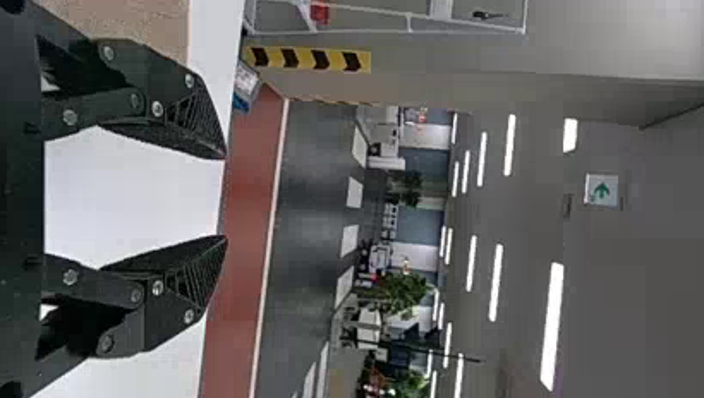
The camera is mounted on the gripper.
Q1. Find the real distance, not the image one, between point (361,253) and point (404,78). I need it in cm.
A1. Roughly 761.9 centimeters in a straight line.

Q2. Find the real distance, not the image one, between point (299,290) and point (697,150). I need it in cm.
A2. Roughly 365.3 centimeters in a straight line.

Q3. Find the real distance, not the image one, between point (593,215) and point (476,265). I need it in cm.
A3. Roughly 479.2 centimeters in a straight line.

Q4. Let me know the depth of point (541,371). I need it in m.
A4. Estimated at 3.863 meters.

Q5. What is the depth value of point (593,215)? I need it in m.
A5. About 3.185 meters.

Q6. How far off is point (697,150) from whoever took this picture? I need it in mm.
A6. Maybe 2075 millimeters.

